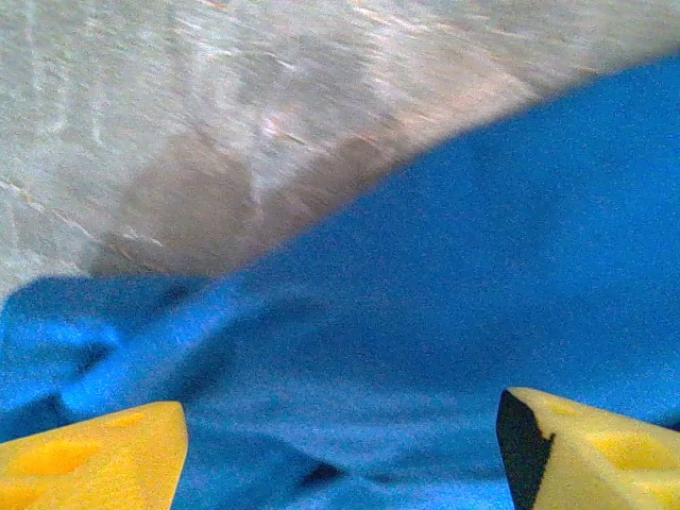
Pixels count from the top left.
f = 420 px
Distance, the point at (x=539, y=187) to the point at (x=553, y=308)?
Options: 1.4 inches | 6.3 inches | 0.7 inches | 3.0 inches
1.4 inches
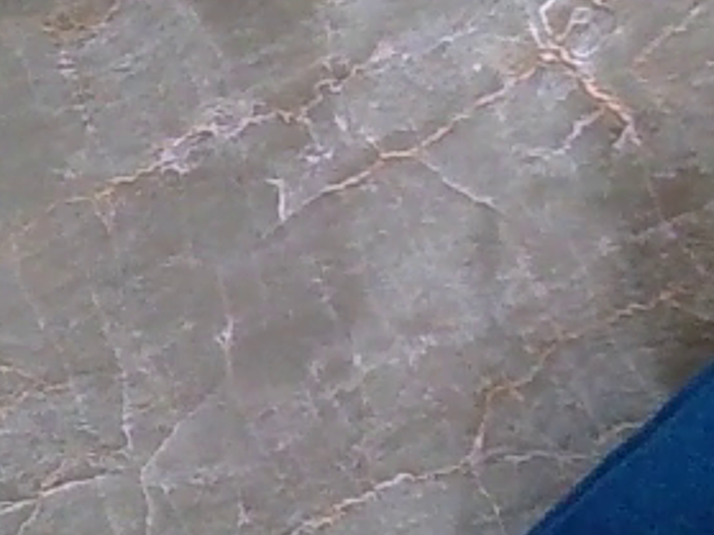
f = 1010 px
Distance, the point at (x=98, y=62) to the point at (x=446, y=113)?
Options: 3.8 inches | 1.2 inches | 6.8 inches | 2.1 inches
2.1 inches
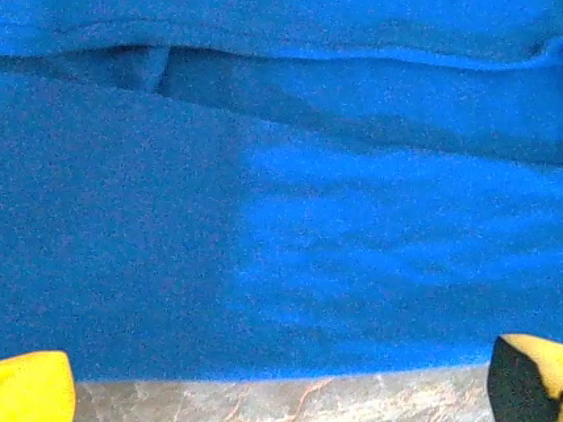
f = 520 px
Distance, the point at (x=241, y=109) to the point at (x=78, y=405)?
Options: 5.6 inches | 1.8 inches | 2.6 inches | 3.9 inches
5.6 inches
